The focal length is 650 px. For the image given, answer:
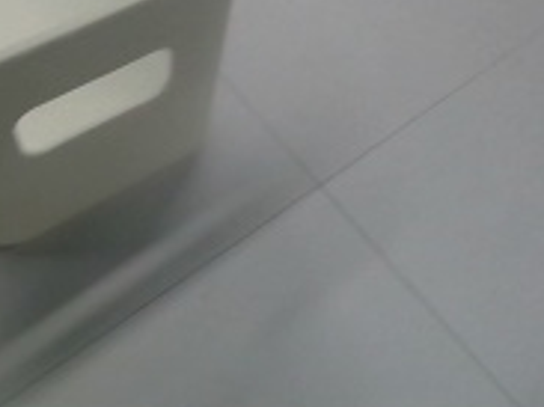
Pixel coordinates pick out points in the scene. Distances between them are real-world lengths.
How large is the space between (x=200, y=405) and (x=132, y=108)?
0.09 m

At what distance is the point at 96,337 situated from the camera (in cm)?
18.9

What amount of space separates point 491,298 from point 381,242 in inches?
1.47

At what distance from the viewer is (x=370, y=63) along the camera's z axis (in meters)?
0.24

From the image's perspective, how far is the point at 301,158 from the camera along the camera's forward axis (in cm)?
22.3

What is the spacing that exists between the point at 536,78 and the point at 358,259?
0.11 m

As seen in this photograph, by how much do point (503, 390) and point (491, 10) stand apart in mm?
150

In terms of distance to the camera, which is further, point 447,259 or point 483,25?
point 483,25

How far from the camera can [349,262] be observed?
0.21m

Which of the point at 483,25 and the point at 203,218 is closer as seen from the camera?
the point at 203,218

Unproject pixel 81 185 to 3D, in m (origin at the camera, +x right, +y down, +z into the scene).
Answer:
(-0.055, -0.005, 0.183)

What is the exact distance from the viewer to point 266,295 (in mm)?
201

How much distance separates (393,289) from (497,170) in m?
0.06

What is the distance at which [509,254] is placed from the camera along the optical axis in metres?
0.22

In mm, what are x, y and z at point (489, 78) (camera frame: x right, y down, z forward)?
(82, -48, 249)

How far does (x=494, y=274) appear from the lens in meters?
0.21

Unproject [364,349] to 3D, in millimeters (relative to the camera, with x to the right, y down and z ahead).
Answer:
(27, 43, 198)

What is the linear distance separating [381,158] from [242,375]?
0.09m

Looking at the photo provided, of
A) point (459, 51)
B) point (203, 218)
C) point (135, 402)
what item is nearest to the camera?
point (135, 402)

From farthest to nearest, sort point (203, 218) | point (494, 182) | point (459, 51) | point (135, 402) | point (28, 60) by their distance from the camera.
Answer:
1. point (459, 51)
2. point (494, 182)
3. point (203, 218)
4. point (135, 402)
5. point (28, 60)

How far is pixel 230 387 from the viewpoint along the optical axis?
0.19 metres

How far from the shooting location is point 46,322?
18.8 cm

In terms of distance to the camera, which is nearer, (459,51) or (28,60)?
(28,60)
